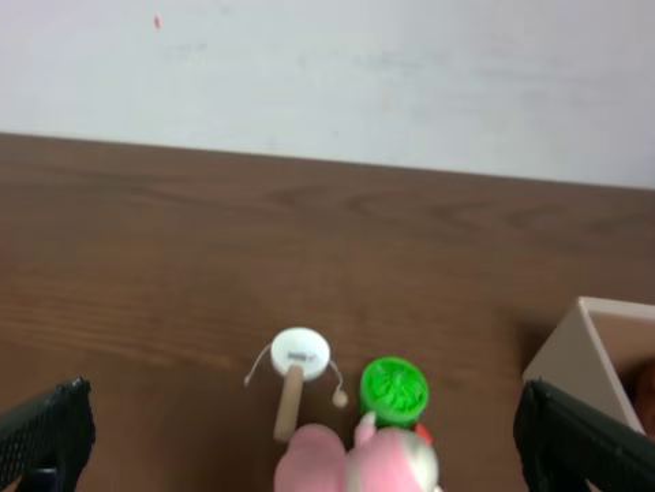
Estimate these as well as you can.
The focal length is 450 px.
Seen from the wrist camera, if a straight sideways move brings the gripper against the green round ridged toy located at (393, 380), which side of the green round ridged toy located at (393, 380), left or right, stays untouched? right
From the camera's view, which way should the gripper move to reach the green round ridged toy located at (393, 380): right or left? right
